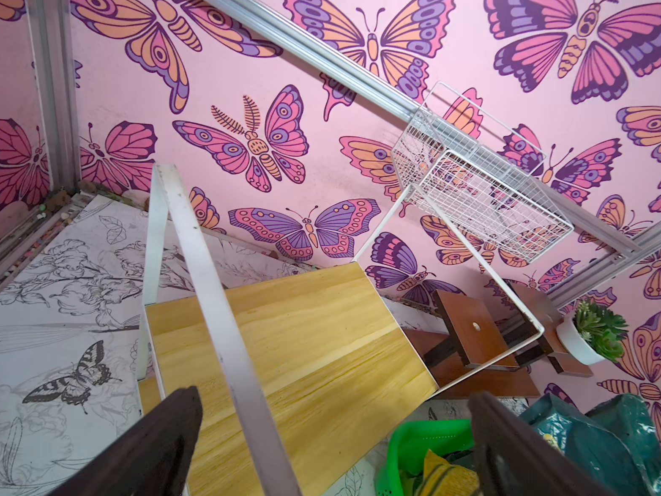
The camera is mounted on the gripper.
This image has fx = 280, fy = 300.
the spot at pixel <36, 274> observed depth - 42 centimetres
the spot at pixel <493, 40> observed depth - 42 centimetres
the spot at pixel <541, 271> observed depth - 76 centimetres
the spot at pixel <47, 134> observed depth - 48 centimetres
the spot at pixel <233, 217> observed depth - 62 centimetres
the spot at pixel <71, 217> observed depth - 50 centimetres
